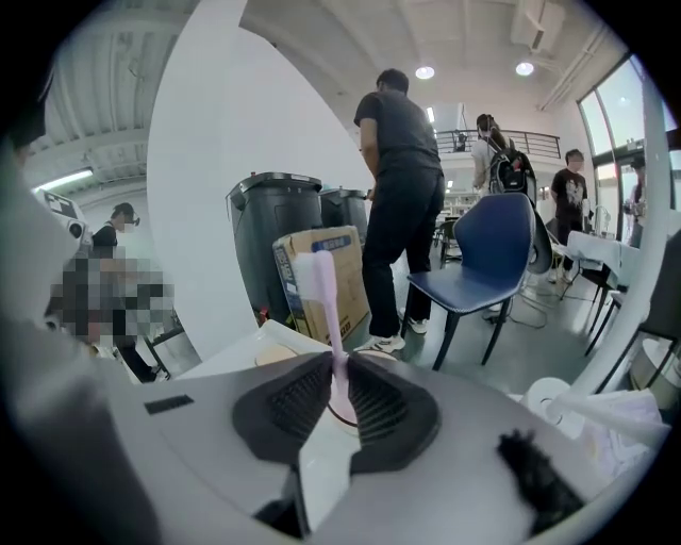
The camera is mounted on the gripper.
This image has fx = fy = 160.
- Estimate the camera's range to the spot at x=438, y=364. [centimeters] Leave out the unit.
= 53.6
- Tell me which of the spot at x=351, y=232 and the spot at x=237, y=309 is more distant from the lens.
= spot at x=351, y=232
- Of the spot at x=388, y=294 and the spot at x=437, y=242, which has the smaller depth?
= spot at x=388, y=294
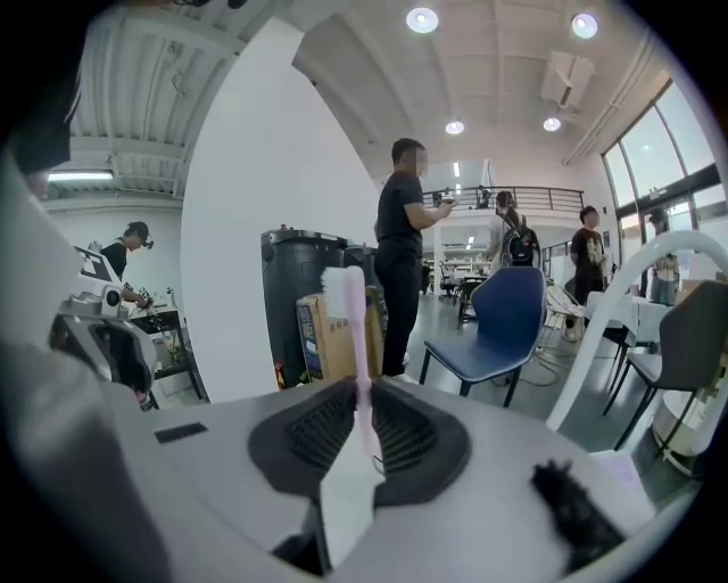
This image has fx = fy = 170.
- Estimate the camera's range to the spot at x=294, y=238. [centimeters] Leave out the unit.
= 82.0
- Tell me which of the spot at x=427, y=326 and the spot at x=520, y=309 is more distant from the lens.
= spot at x=427, y=326
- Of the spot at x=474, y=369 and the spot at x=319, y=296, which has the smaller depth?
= spot at x=474, y=369
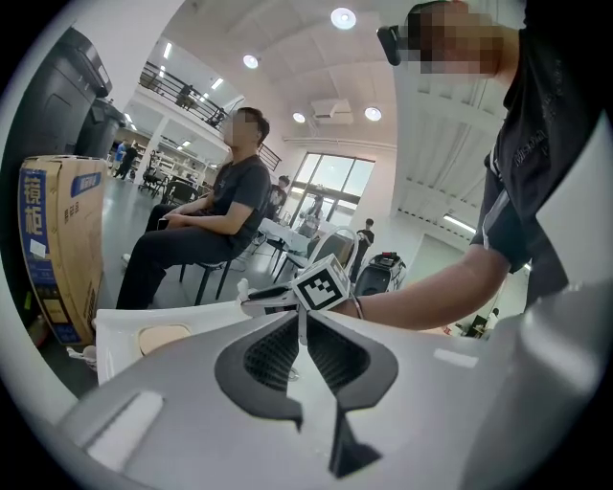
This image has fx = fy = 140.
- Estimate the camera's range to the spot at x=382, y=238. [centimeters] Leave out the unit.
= 437.2
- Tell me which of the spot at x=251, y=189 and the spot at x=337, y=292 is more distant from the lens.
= spot at x=251, y=189
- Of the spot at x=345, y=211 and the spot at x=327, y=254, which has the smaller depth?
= spot at x=327, y=254
